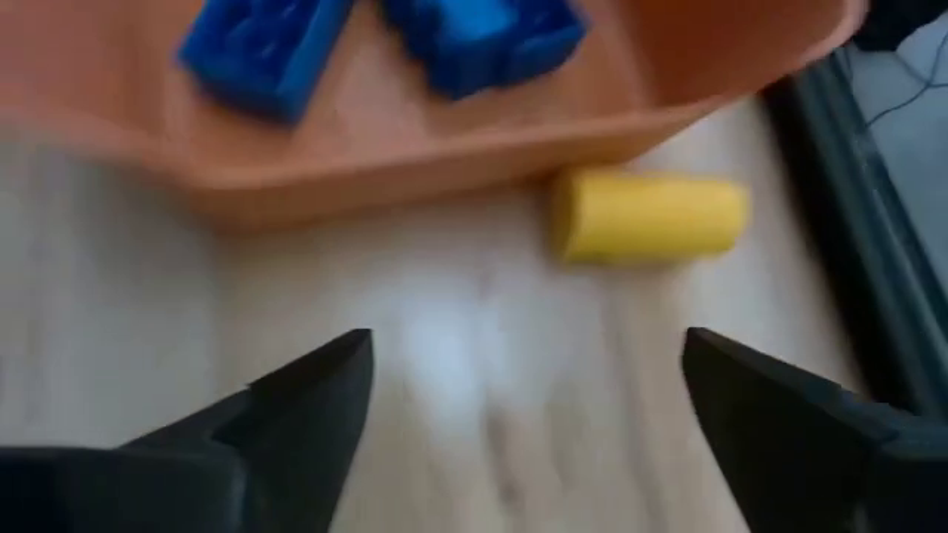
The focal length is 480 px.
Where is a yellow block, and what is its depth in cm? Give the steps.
Pixel: (656, 215)
Edges: (553, 215), (748, 215)
Size in the image = 748 - 553 = 195 px
Real size ~ 7.1 cm
Distance = focal length * real size / size in the image = 480 * 7.1 / 195 = 17.5 cm
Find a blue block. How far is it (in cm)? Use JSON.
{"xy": [258, 43], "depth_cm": 15.1}
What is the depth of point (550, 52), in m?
0.18
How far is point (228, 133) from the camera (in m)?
0.16
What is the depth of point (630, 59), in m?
0.21
